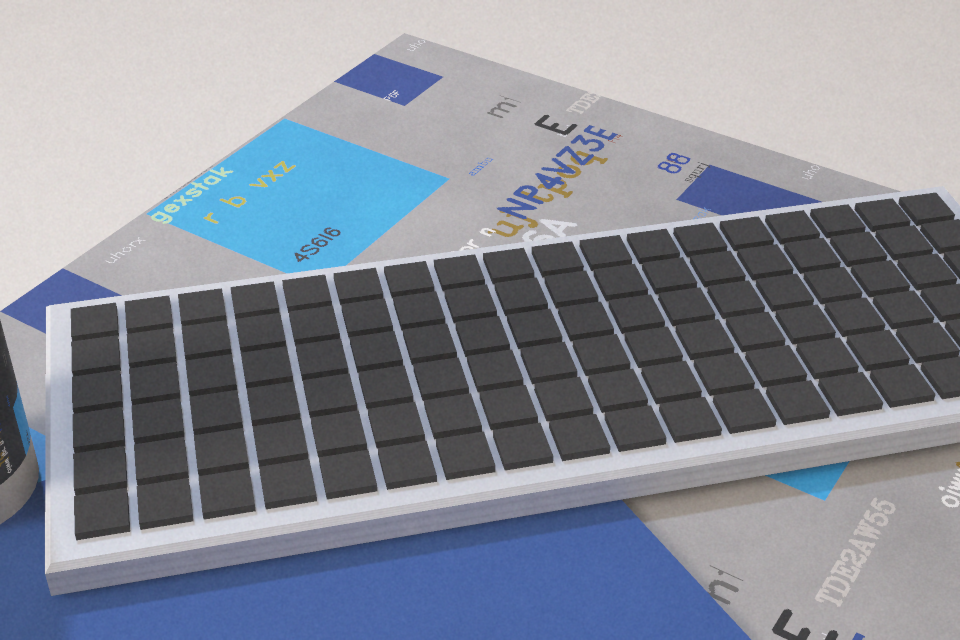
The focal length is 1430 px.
[INFO] real distance the spot at pixel (61, 53) to the keyboard at (493, 383): 1.89 metres
[INFO] camera range to the spot at pixel (61, 53): 2.21 metres
[INFO] distance from camera to the keyboard at (493, 383): 0.48 metres
